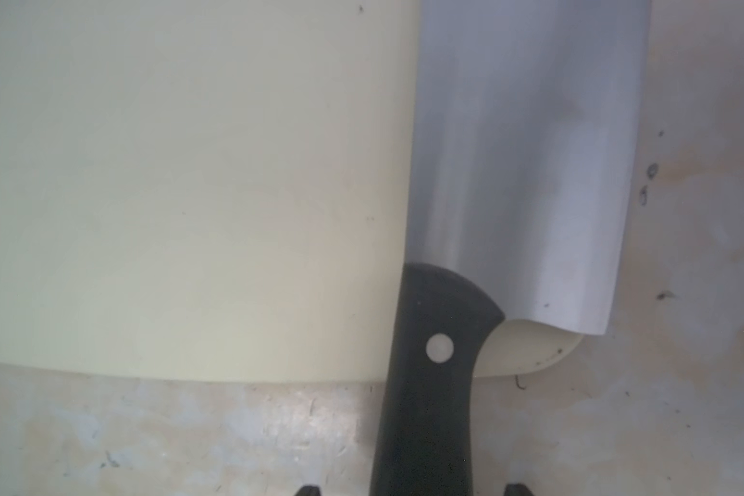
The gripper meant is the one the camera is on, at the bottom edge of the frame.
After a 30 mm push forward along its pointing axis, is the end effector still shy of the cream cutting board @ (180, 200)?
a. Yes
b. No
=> a
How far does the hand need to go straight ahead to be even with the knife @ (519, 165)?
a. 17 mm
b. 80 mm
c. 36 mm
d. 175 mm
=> c
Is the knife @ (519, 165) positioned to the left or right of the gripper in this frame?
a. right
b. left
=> a
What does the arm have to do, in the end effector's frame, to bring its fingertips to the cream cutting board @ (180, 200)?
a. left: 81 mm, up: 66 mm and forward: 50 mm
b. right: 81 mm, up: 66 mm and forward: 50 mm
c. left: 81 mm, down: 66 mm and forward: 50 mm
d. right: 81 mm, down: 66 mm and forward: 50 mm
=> a
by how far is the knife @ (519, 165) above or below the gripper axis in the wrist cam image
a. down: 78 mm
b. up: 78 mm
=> b
